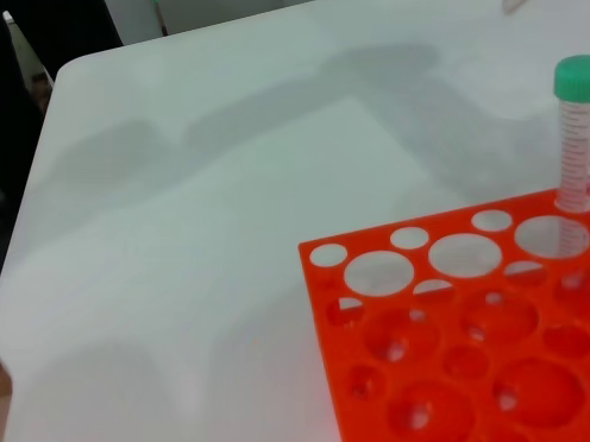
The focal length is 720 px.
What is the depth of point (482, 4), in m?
0.664
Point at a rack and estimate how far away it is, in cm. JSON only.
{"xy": [471, 352], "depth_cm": 26.3}
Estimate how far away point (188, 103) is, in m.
0.606
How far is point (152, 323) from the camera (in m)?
0.393
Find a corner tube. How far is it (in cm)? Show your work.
Location: (579, 132)
Edge pixels: (584, 55), (584, 212)
Apparent size = 212 - 55 = 157 px
Physical size ≈ 6.7 cm
Distance from the camera = focal length * physical size / apparent size = 720 * 6.7 / 157 = 30.7 cm
